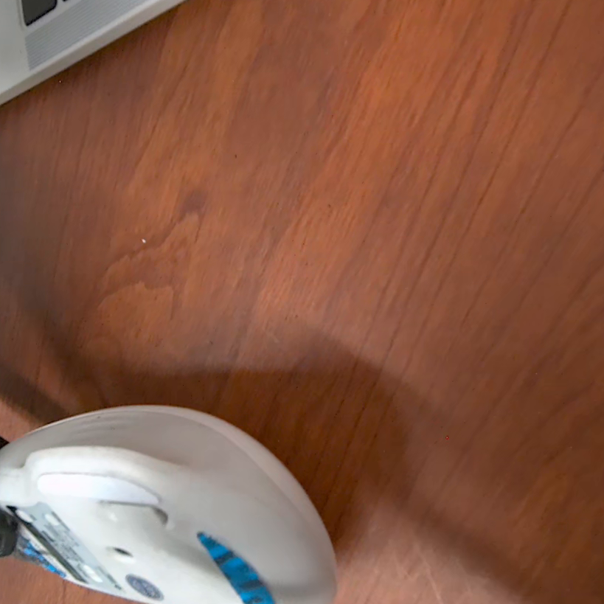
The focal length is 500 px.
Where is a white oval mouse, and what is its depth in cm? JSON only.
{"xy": [189, 514], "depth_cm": 11.5}
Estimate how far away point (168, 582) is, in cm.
12.9
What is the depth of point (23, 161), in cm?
18.7
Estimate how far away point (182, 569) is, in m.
0.124
